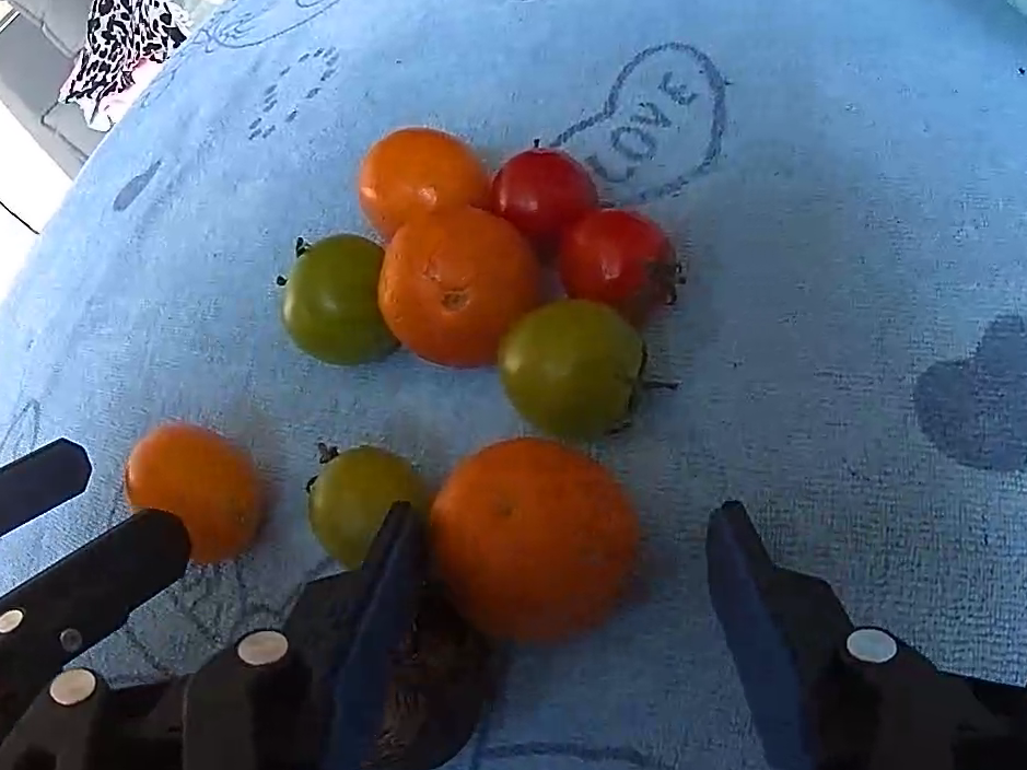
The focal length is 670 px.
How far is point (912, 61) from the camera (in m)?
0.177
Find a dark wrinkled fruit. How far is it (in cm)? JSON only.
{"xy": [426, 688], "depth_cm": 10.9}
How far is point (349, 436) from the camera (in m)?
0.173
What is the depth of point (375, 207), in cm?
18.2
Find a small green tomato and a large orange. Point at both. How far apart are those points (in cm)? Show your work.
Small green tomato: at (363, 502), depth ≈ 13.4 cm
Large orange: at (535, 538), depth ≈ 11.1 cm
Offset across the image ≈ 3.7 cm
Depth offset = 13.4 − 11.1 = 2.3 cm
Distance = √(offset across the image² + depth offset²) = √(3.7² + 2.3²) = 4.4 cm
